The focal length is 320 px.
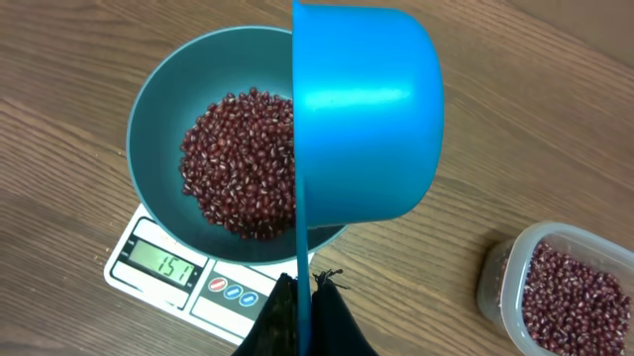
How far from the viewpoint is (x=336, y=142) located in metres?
0.091

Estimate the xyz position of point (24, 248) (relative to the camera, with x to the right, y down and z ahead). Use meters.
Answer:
(-0.245, 0.061, 0.269)

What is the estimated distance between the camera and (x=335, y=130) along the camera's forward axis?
0.297ft

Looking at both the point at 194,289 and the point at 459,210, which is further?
the point at 459,210

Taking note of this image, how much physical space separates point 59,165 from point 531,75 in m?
0.515

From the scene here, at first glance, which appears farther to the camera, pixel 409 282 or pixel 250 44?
pixel 409 282

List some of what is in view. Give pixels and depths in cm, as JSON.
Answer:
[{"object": "blue scoop", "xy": [367, 119], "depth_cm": 9.2}]

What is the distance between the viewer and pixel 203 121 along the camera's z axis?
0.871 feet

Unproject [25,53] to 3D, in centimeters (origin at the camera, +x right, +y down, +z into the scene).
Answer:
(-27.3, -11.6, 30.2)

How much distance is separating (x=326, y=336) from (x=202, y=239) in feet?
0.580

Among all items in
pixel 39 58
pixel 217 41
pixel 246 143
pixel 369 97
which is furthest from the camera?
pixel 39 58

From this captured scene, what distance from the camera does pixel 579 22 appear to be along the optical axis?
0.415 m

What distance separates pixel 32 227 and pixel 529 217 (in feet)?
1.583

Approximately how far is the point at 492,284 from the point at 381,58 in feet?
0.919

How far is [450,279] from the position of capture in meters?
0.320

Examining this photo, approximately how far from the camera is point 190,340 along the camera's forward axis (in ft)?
0.900

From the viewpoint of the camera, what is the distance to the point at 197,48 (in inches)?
8.91

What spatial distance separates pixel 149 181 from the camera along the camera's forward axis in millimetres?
213
